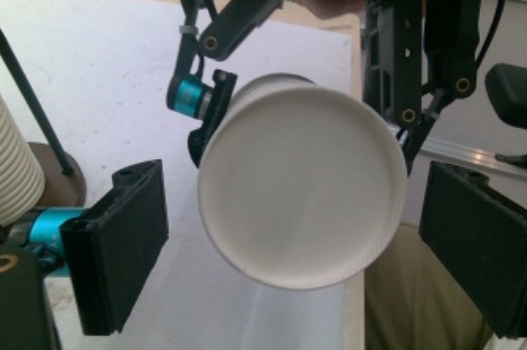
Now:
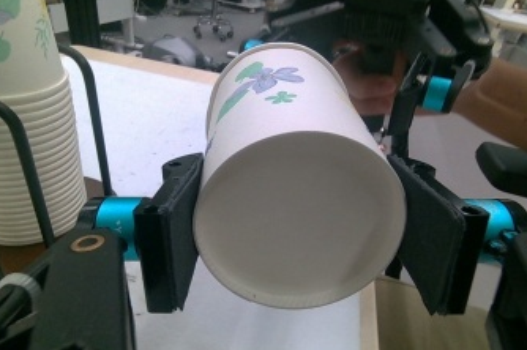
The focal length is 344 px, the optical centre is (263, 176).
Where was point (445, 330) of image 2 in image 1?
[436, 270]
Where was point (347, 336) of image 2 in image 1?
[331, 305]
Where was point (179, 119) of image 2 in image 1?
[146, 54]
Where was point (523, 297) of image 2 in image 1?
on the gripper
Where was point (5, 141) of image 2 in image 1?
out of view
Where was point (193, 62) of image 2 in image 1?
out of view
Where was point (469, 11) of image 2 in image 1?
out of view
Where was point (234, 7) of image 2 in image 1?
out of view
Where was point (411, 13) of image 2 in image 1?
out of view
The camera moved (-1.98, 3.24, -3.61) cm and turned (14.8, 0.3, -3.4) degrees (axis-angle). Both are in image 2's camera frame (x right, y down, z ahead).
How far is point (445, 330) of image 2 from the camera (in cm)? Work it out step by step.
Match in image 1: (436, 270)
Lens distortion: small
Without the rotation = (436, 270) rotated by (-14.8, -0.3, 3.4) degrees = (445, 387)
Shift in y = 387 − 330 = 57 px
Pixels from centre = 387 − 176 = 211 px
Depth = (focal length × move down − pixels from centre × move ahead) ÷ shift = (344 × 3.24 − 211 × (-3.61)) ÷ 57 = (1114.56 − (-761.71)) ÷ 57 = 1876.27 ÷ 57 = 32.9 cm
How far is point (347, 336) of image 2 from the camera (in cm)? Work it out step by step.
Match in image 1: (331, 305)
Lens distortion: small
Without the rotation = (331, 305) rotated by (-14.8, -0.3, 3.4) degrees = (327, 424)
Shift in y = 424 − 336 = 88 px
Pixels from centre = 424 − 176 = 248 px
Depth = (focal length × move down − pixels from centre × move ahead) ÷ shift = (344 × 3.24 − 248 × (-3.61)) ÷ 88 = (1114.56 − (-895.28)) ÷ 88 = 2009.84 ÷ 88 = 22.8 cm
